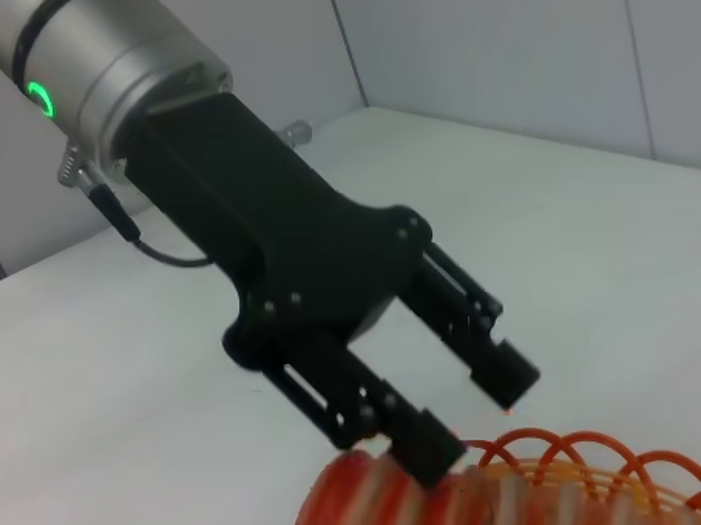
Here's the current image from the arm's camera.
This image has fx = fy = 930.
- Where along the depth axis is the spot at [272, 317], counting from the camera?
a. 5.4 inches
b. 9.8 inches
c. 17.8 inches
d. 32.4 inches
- b. 9.8 inches
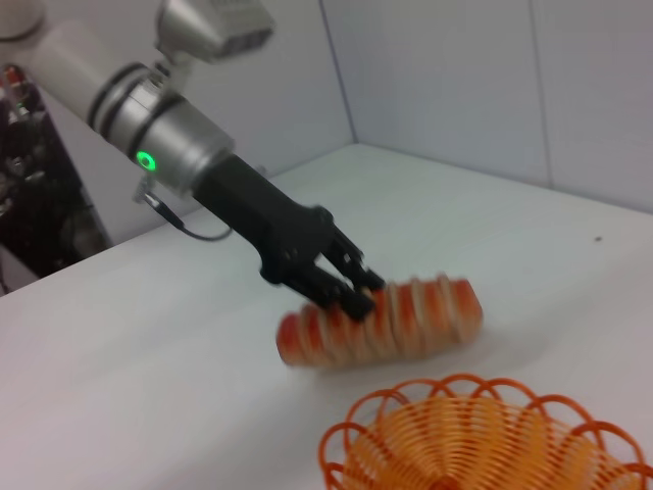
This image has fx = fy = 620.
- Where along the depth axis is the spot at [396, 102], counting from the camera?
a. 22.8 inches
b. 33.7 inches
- b. 33.7 inches
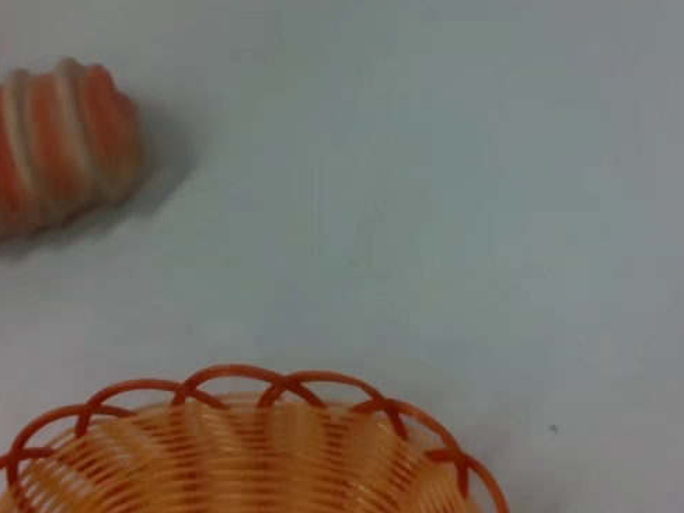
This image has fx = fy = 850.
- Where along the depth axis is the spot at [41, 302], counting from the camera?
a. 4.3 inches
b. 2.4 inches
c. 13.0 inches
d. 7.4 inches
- c. 13.0 inches
